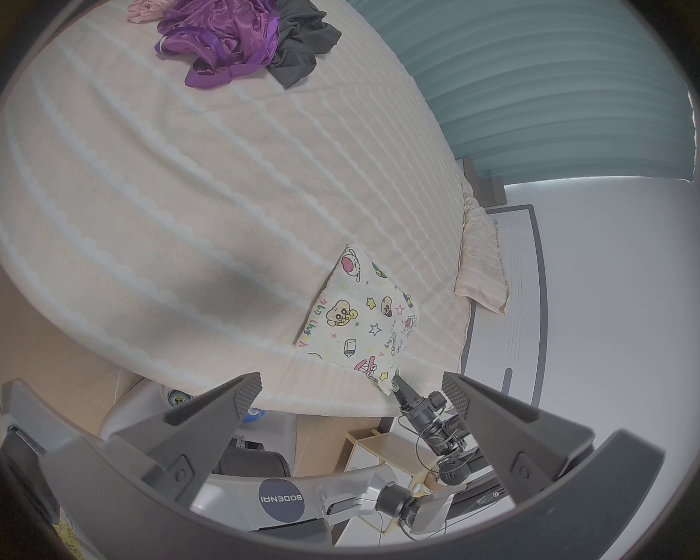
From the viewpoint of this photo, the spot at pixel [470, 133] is 1090 millimeters away.
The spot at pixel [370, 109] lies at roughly 438 millimeters from the camera.
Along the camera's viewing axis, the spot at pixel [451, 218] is 835 millimeters out.
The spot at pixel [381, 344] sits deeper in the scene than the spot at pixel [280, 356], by 86 millimeters.
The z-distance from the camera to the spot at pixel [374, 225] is 423 millimeters.
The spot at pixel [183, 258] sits 184 millimeters from the camera.
